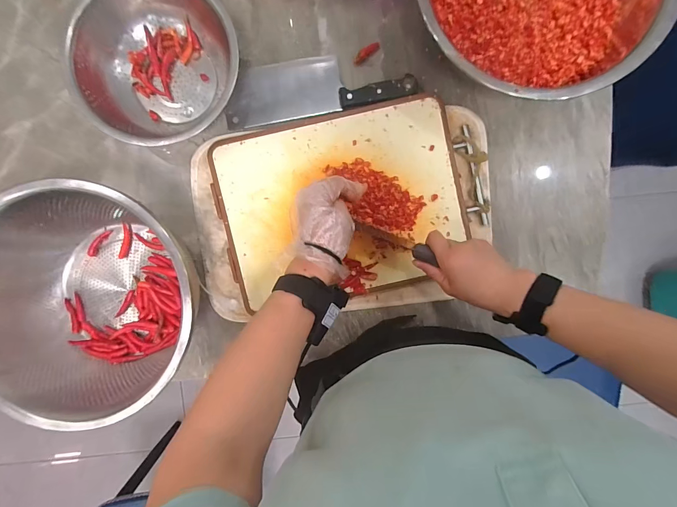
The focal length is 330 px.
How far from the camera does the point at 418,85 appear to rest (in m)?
0.481

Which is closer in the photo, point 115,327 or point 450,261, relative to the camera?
point 450,261

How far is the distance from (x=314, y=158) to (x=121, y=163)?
11.41 inches

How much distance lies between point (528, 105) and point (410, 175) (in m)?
0.197

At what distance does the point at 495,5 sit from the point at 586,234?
1.099ft

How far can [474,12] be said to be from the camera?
403mm

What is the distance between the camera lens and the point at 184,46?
47.3 centimetres

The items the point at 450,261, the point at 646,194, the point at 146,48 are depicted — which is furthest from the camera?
the point at 646,194

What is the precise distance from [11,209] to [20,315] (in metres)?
0.148

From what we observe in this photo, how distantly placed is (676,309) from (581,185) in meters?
0.903

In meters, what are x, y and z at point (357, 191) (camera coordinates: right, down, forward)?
(0.024, -0.079, 0.419)

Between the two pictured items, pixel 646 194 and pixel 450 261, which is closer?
pixel 450 261

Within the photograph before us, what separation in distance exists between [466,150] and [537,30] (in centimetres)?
15.8

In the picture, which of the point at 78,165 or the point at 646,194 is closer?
the point at 78,165

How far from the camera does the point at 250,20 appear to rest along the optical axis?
1.568 ft

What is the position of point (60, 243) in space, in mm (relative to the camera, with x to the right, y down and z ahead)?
(-410, -15, 486)

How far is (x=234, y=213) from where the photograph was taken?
18.86 inches

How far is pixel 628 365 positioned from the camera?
28.6 cm

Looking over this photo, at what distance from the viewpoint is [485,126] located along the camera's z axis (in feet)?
1.575

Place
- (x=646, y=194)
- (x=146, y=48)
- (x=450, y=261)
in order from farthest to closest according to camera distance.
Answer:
(x=646, y=194) > (x=146, y=48) > (x=450, y=261)

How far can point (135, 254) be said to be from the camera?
0.496m

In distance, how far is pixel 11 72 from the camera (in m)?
0.477

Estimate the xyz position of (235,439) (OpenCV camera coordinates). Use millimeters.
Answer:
(-80, 146, 257)
